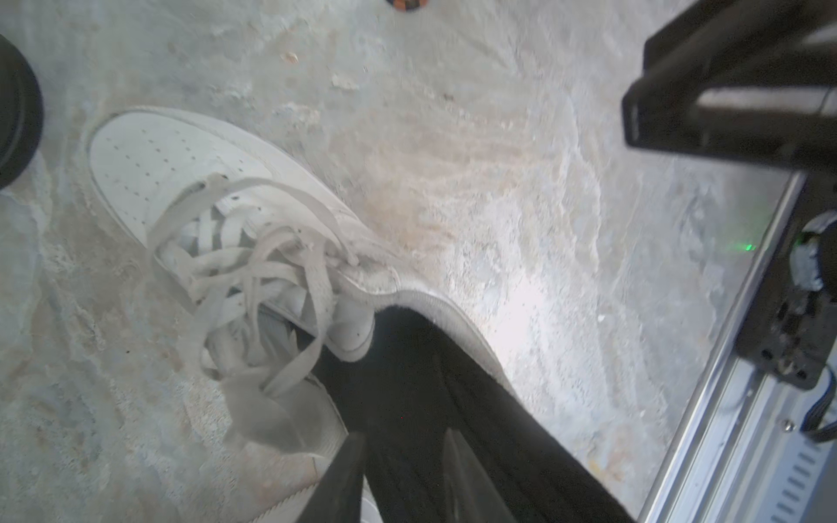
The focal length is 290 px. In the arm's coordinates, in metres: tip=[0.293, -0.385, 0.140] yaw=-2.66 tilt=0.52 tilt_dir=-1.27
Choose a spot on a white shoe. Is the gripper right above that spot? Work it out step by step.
White shoe: at (248, 235)
Where the gripper would land: (390, 355)
Offset right in the image ≈ -0.066 m
Offset up in the image ≈ 0.070 m
Image right, in the arm's axes = (cos(yaw), sin(yaw)) = (cos(-2.66), sin(-2.66)) = (-0.886, -0.463)
Image up, in the arm's axes = (-sin(yaw), cos(yaw)) = (0.463, -0.886)
Move = offset right * image right + offset up * image up = -0.066 * (-0.886, -0.463) + 0.070 * (0.463, -0.886) = (0.091, -0.031) m
New position = tip + move = (0.293, -0.385) + (0.091, -0.031) = (0.384, -0.416) m
Length of the move = sqrt(0.091^2 + (-0.031)^2) = 0.096 m
Lined up (within 0.02 m)? 0.096 >= 0.02, so no
